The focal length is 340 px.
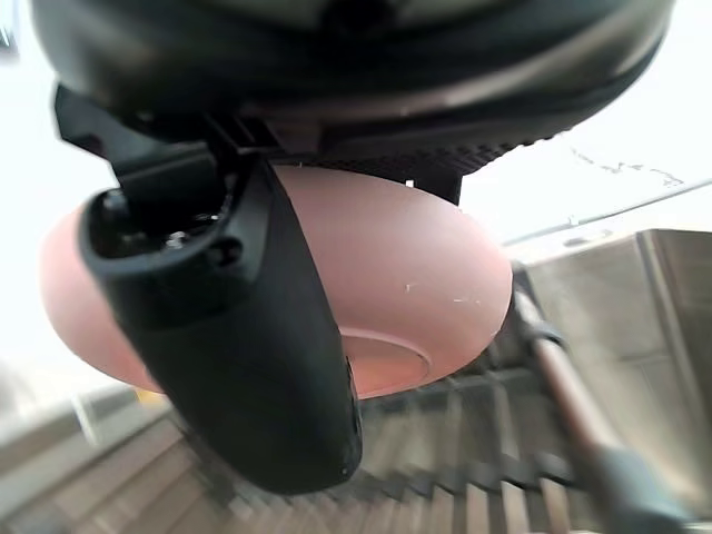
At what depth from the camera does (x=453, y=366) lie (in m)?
0.101

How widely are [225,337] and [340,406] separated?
0.105 feet

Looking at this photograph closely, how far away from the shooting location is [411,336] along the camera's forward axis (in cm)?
8.7

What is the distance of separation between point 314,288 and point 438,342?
0.140ft

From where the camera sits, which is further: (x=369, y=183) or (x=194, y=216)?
(x=369, y=183)

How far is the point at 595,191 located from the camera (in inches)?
13.35

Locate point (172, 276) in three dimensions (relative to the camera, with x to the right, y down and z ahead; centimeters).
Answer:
(-2.6, 0.1, 4.7)

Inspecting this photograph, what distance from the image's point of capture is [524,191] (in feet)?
1.186

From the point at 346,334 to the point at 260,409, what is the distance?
0.094ft

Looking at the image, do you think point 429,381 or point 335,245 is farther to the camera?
point 429,381

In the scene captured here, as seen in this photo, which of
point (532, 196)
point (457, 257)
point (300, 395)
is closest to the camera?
point (300, 395)

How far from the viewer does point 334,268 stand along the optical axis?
0.075 meters

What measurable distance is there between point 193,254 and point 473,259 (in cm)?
6.7

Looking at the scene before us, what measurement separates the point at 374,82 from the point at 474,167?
37 millimetres

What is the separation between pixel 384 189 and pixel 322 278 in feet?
0.082

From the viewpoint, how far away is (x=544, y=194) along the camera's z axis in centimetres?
35.5

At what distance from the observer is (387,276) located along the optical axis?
0.079m

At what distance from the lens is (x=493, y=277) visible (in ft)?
0.304

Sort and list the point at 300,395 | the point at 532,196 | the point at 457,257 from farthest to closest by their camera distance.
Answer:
the point at 532,196 → the point at 457,257 → the point at 300,395

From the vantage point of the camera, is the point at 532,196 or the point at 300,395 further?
the point at 532,196

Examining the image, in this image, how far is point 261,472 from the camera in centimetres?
7.0

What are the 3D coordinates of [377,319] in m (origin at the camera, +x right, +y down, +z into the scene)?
(0.004, 0.012, 0.082)

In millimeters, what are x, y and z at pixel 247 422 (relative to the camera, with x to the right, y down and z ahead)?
(-21, 27, 61)
